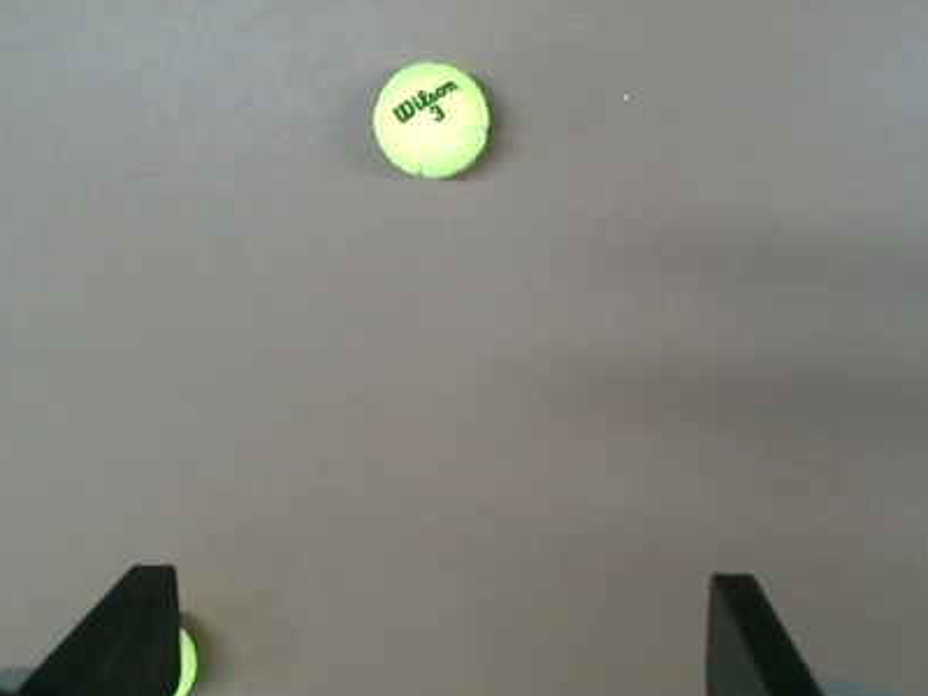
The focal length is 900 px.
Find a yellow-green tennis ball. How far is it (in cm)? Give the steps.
Pixel: (430, 110)
Edges: (374, 120), (488, 120)
Size in pixels = 488 - 374 = 114 px
Actual size ≈ 6.7 cm
Distance = focal length * actual size / size in pixels = 900 * 6.7 / 114 = 52.9 cm
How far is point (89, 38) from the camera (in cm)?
57.4
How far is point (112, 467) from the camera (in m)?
0.62
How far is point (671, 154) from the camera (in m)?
0.58
